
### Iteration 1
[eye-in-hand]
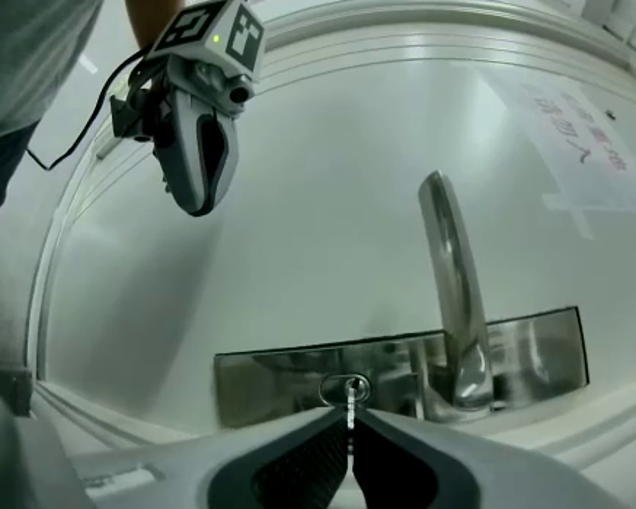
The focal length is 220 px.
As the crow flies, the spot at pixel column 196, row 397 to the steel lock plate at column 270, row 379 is 4 inches.

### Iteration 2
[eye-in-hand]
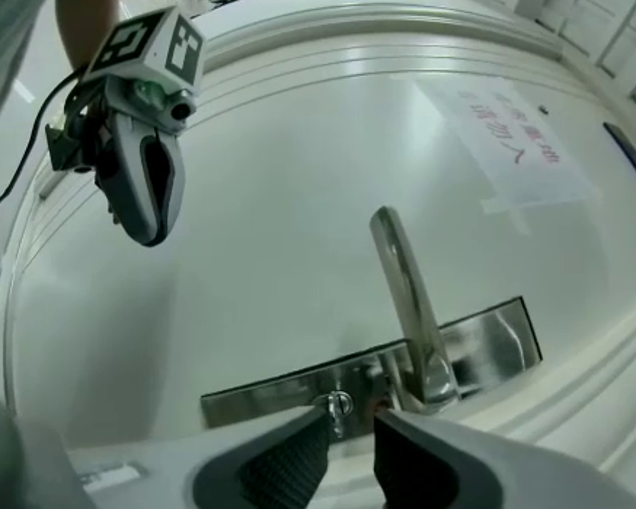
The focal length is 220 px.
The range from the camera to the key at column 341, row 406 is 6 inches.
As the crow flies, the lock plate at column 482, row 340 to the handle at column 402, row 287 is 4 inches.
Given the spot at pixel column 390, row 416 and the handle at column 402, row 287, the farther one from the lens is the handle at column 402, row 287.
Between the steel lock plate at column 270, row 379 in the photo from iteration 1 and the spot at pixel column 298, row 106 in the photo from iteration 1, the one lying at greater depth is the spot at pixel column 298, row 106 in the photo from iteration 1.
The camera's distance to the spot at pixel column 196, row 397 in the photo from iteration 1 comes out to 7 inches.
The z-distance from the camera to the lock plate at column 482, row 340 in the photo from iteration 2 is 6 inches.
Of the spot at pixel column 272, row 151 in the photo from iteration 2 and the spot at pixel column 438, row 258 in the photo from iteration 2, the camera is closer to the spot at pixel column 438, row 258 in the photo from iteration 2.
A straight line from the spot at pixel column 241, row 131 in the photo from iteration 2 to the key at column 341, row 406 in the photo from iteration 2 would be 15 inches long.
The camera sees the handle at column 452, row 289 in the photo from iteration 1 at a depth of 4 inches.
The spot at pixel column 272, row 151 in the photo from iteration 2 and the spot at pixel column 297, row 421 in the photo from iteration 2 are 12 inches apart.
